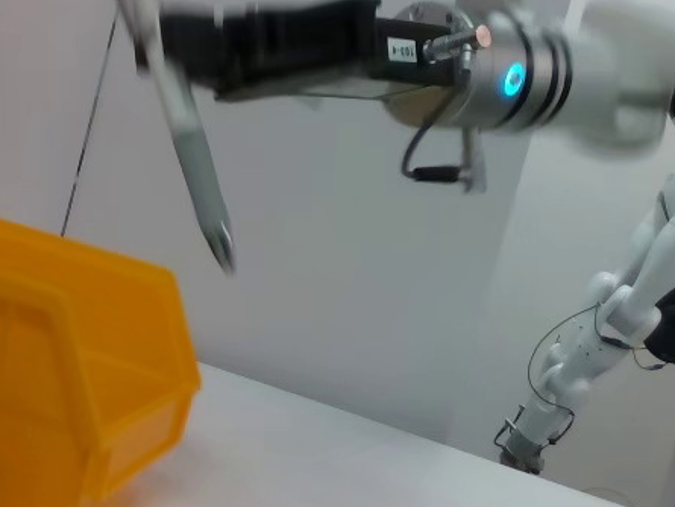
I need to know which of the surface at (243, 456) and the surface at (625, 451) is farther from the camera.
The surface at (625, 451).

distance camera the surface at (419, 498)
64.0 cm.

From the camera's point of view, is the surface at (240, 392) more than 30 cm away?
Yes.

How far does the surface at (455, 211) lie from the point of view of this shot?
81.0 cm.

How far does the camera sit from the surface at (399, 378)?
82.5 cm.

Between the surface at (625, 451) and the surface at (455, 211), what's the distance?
173.3 cm.

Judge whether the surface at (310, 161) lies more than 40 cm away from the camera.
Yes.

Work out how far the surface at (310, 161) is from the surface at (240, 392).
21.2 cm.

